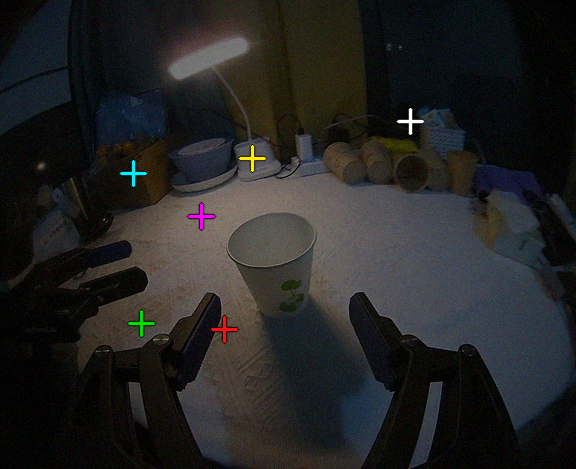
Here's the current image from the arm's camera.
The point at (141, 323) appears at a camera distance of 20.2 centimeters.
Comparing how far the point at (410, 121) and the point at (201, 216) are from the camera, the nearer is the point at (201, 216).
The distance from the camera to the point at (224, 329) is 19.7 centimeters.
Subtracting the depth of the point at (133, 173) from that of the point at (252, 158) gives 11.2 centimeters.
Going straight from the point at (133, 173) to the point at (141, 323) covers 35.4 centimeters.
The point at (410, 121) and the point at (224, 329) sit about 63.5 centimeters from each other.
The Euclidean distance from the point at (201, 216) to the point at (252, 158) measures 20.8 centimeters.
